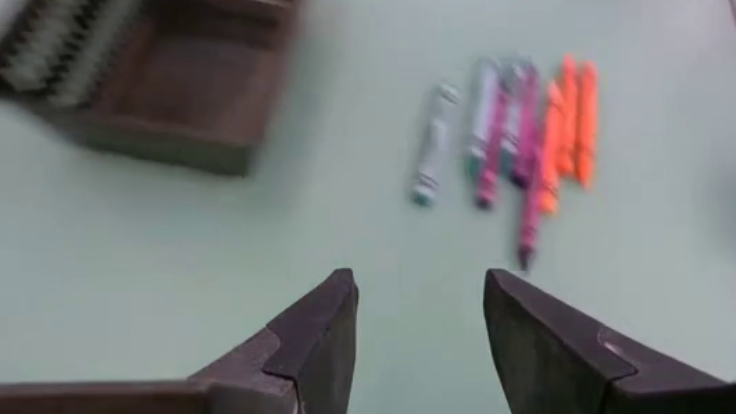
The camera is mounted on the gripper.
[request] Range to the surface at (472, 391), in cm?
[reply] Approximately 19.0 cm.
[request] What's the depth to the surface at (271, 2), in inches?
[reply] Approximately 10.5 in.
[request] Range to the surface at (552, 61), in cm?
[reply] About 29.4 cm.
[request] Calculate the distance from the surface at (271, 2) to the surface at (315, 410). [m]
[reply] About 0.255 m.
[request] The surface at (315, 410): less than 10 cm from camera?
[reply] yes
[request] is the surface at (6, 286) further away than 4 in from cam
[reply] yes
